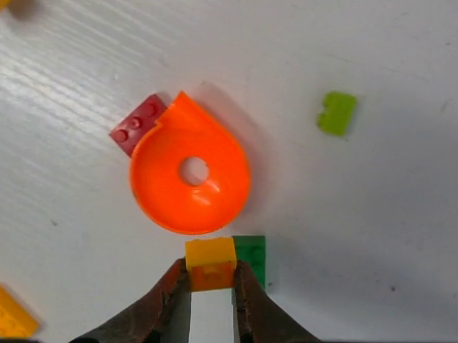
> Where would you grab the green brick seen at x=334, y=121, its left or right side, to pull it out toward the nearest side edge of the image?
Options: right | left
right
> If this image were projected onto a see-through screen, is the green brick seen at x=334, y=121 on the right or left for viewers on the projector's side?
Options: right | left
right
